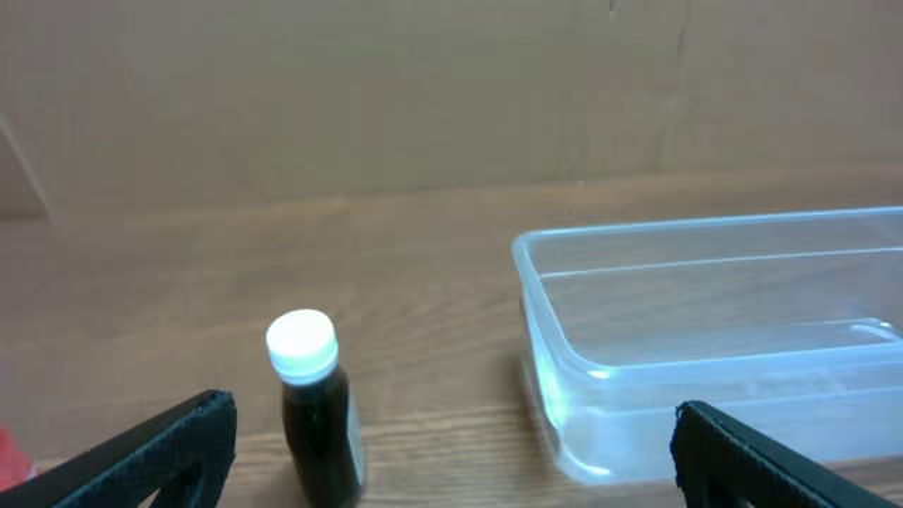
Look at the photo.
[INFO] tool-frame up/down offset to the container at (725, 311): down: 5 in
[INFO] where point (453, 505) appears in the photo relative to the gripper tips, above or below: below
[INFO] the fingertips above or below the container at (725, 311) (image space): below
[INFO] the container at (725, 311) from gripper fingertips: 14 in
